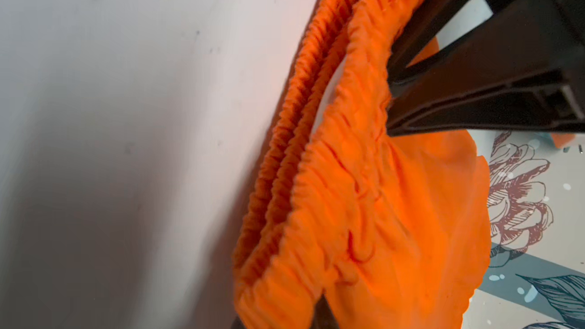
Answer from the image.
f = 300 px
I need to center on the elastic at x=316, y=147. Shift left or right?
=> Confirmed: right.
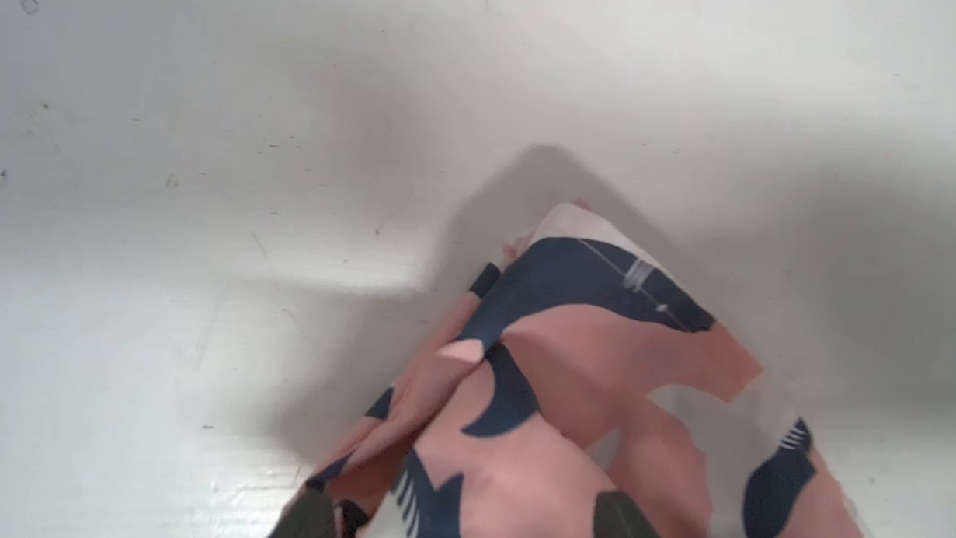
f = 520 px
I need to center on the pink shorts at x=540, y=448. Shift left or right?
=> Confirmed: right.
